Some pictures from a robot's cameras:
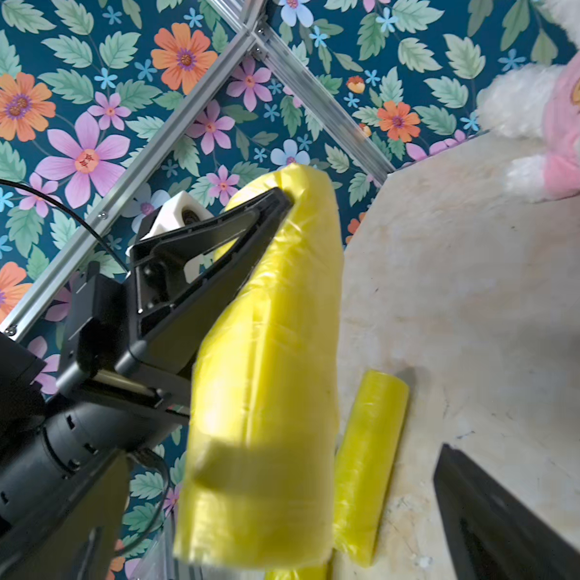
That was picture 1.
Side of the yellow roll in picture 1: right.
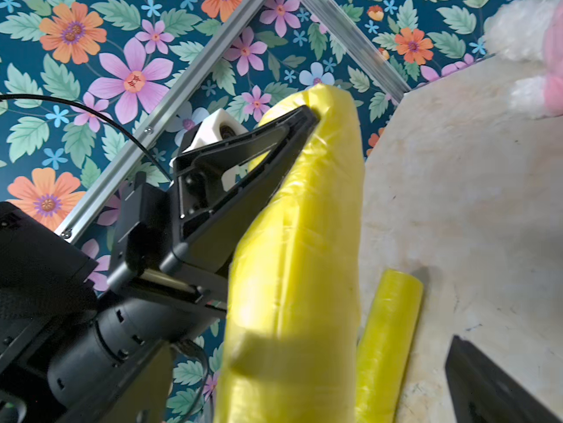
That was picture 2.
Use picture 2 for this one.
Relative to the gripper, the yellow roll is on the right.
